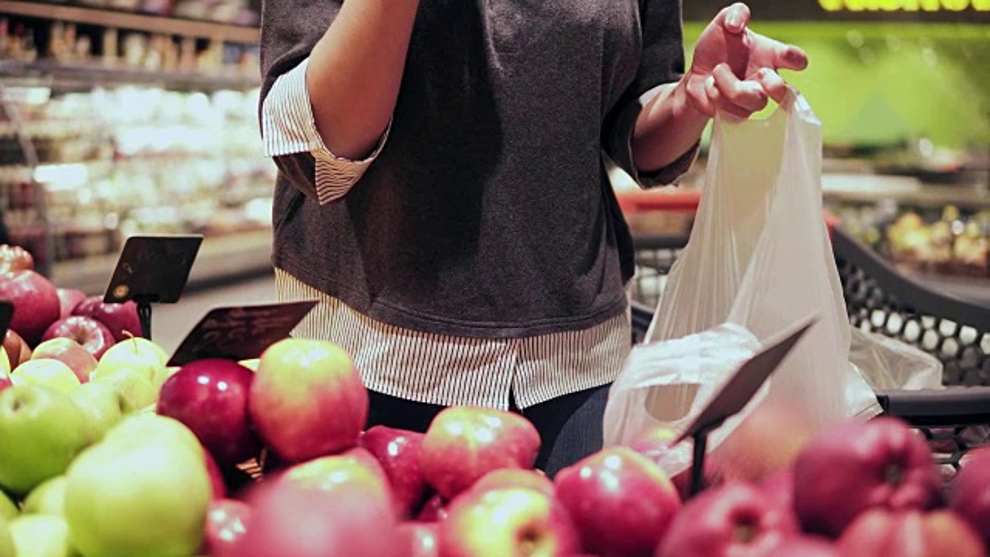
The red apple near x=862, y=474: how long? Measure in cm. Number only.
7.9
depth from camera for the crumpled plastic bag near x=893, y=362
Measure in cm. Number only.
181.4
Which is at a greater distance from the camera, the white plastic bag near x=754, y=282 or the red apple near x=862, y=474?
white plastic bag
